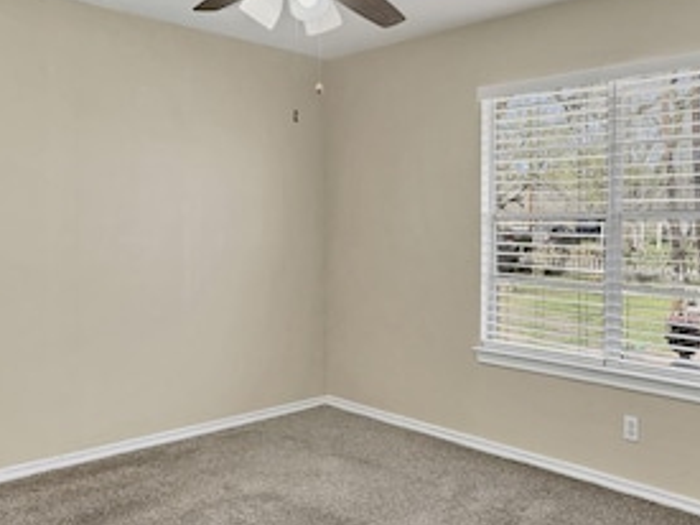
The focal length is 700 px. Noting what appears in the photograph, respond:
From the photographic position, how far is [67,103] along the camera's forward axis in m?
3.86

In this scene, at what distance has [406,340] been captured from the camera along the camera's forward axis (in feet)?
15.1

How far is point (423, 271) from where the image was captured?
446 cm

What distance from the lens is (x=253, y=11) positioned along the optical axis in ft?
8.00

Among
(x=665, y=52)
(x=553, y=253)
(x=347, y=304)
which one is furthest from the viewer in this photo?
(x=347, y=304)

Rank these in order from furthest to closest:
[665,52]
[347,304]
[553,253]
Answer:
[347,304], [553,253], [665,52]

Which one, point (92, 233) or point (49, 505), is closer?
point (49, 505)

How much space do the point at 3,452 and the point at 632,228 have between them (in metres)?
3.41

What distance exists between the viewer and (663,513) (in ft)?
10.6

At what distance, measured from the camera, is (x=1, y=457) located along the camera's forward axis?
3765 millimetres

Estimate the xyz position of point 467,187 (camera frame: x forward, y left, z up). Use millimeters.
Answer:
(4183, -717, 462)

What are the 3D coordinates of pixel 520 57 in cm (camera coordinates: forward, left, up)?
(385, -97, 116)

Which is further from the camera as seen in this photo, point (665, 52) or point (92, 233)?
point (92, 233)

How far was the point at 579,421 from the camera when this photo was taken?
145 inches

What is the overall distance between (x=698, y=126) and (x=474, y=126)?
1311mm

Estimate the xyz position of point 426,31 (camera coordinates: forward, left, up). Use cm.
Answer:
(427, -49, 144)

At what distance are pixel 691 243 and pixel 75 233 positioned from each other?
3.20m

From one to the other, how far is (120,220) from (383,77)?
75.0 inches

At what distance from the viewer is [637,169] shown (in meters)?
3.41

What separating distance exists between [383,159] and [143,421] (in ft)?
7.23

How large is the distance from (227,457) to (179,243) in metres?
1.30

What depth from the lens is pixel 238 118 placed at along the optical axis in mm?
4597
